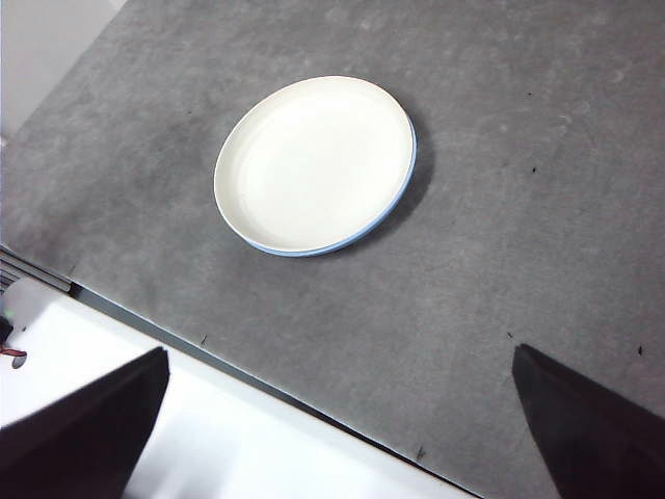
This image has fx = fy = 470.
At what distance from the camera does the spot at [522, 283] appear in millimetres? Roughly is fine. approximately 359 mm
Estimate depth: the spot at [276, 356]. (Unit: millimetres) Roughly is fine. approximately 401 mm
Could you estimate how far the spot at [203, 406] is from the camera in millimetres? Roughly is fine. approximately 399 mm
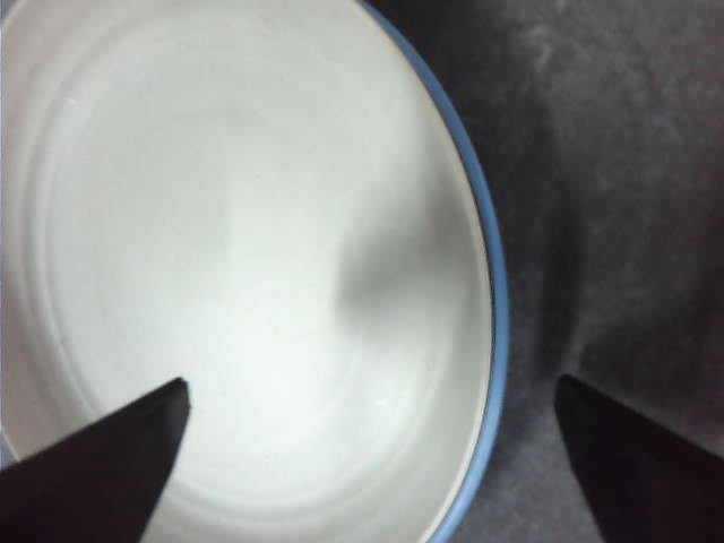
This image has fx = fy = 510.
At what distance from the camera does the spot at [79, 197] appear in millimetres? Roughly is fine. approximately 200 mm
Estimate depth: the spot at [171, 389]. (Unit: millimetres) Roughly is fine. approximately 115 mm
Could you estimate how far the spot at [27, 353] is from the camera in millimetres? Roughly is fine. approximately 207 mm
